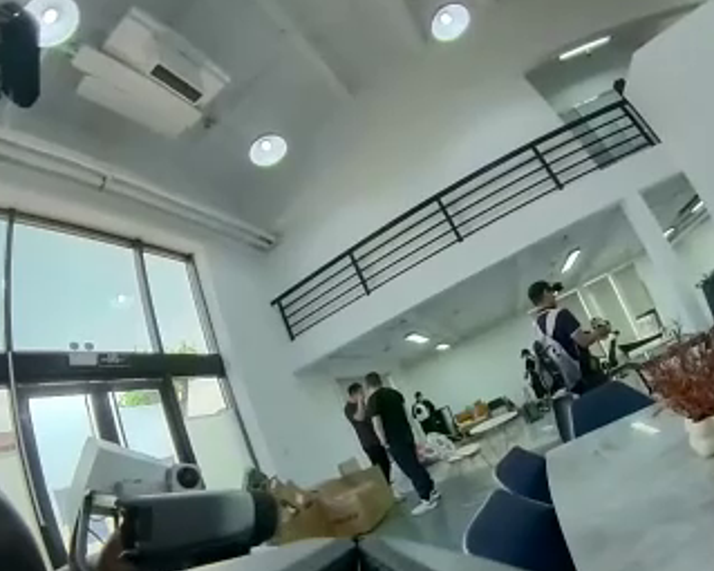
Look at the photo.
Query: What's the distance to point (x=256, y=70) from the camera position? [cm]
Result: 454.3 centimeters
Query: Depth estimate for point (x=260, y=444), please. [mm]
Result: 4016 millimeters
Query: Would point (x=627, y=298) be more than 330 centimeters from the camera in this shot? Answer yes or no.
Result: Yes
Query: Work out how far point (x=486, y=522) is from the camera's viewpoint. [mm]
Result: 540 millimeters
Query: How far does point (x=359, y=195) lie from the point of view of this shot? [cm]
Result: 548.7 centimeters
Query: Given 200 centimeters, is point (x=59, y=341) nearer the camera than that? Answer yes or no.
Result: No
